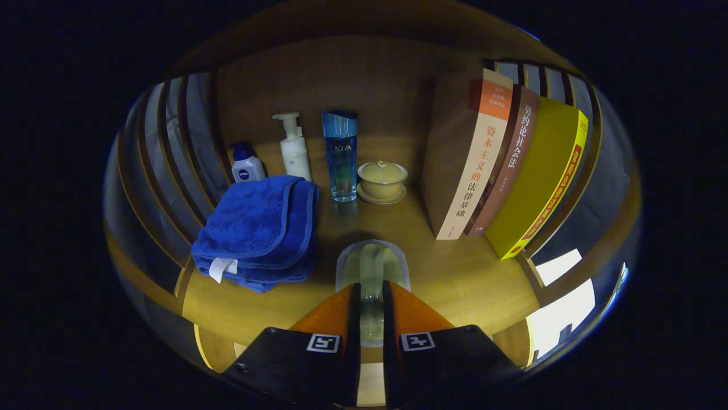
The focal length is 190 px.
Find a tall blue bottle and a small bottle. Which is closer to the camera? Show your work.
Tall blue bottle: pixel (339, 120), depth ~ 23.0 cm
Small bottle: pixel (248, 171), depth ~ 29.2 cm
Comparison: 23.0 < 29.2
Closer: tall blue bottle
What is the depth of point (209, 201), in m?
0.255
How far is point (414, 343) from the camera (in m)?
0.056
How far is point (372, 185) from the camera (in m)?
0.301
